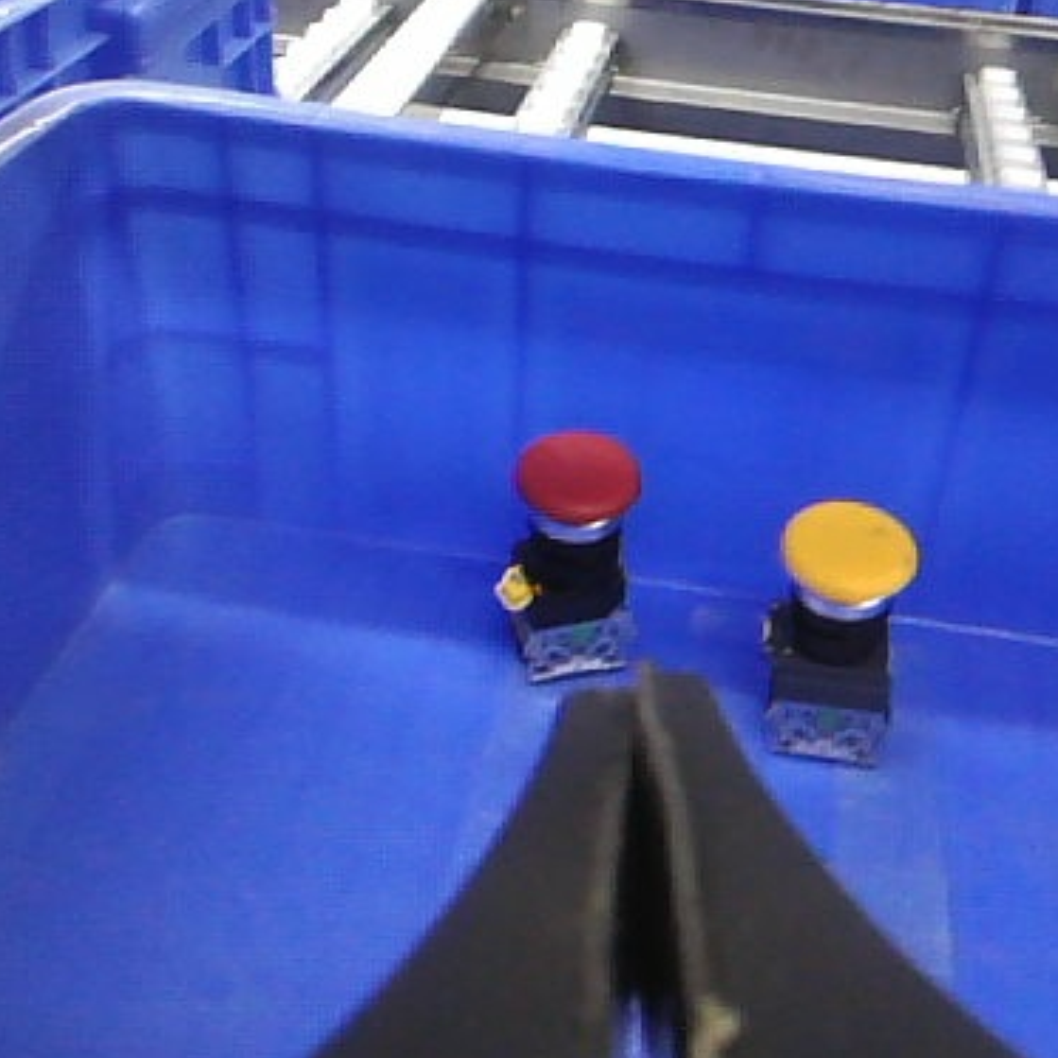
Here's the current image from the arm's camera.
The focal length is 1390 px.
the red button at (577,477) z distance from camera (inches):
16
